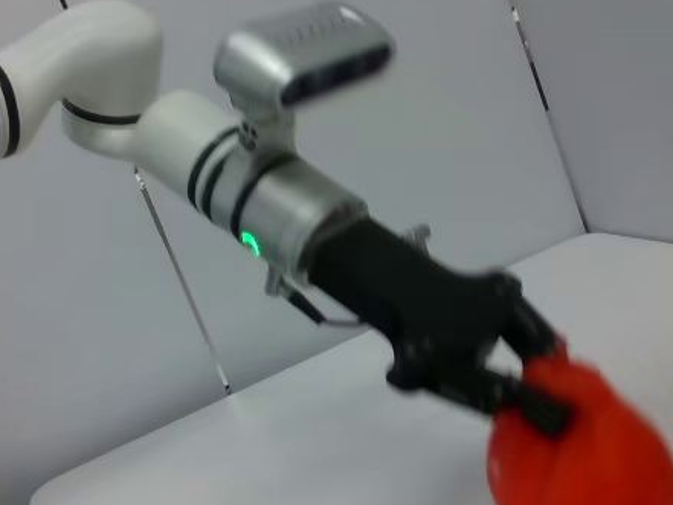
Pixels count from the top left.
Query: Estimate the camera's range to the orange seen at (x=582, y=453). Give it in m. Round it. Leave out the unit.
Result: 0.43
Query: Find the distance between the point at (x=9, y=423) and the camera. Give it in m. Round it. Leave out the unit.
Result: 0.86
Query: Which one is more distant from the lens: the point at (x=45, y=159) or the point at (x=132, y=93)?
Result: point at (x=45, y=159)
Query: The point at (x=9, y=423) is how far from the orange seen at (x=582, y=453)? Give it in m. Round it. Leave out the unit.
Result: 0.60
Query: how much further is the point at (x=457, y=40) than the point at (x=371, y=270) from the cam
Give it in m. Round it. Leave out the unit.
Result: 0.44
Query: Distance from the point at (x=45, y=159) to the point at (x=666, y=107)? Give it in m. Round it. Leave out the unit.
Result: 0.54
